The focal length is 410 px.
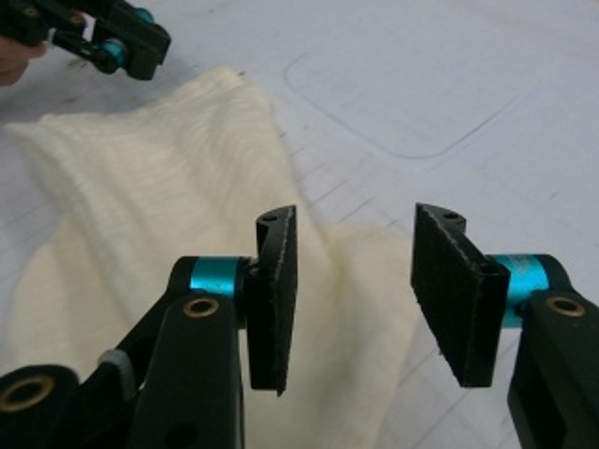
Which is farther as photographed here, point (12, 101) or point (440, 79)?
point (12, 101)

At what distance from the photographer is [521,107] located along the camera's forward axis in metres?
0.247

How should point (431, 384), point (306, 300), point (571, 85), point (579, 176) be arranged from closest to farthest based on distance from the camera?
point (431, 384)
point (306, 300)
point (579, 176)
point (571, 85)

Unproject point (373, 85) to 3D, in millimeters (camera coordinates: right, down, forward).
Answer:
(51, -96, 277)

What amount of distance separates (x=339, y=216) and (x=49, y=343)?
155 millimetres

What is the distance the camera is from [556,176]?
0.213 meters

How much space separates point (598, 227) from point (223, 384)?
0.687 feet

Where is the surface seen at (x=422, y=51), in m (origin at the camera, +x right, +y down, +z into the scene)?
(0.090, -0.127, 0.293)

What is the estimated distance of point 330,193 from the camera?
0.227 meters

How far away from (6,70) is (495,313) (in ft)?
1.089

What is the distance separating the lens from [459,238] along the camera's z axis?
0.085m

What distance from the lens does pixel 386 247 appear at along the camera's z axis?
20.2cm

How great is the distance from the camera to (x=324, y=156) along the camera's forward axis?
24.4cm

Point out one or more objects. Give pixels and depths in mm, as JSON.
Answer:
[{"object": "cloth", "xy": [201, 178], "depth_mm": 247}]

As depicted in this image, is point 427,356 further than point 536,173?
No

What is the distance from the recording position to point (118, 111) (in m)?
0.302

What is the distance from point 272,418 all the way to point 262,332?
102 millimetres

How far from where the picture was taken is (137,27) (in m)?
0.260
